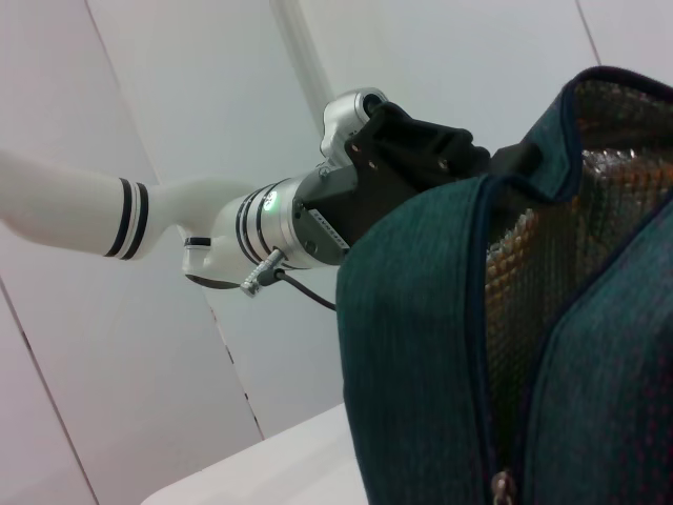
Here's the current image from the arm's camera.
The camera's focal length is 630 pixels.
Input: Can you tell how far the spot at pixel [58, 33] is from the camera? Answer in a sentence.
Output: In camera coordinates, the spot at pixel [58, 33] has a depth of 1.38 m.
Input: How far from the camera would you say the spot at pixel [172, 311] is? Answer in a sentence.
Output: The camera sees the spot at pixel [172, 311] at a depth of 1.46 m.
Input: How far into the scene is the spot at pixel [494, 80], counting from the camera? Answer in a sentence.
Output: From where the picture was taken, the spot at pixel [494, 80] is about 0.79 m away.
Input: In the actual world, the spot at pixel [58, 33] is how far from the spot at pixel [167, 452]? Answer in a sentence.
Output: The distance of the spot at pixel [58, 33] from the spot at pixel [167, 452] is about 0.95 m.
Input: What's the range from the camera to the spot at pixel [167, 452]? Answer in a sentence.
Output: The range from the camera to the spot at pixel [167, 452] is 1.46 m.
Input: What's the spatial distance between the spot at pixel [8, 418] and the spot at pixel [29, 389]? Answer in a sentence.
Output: distance from the spot at pixel [8, 418] to the spot at pixel [29, 389] is roughly 0.07 m
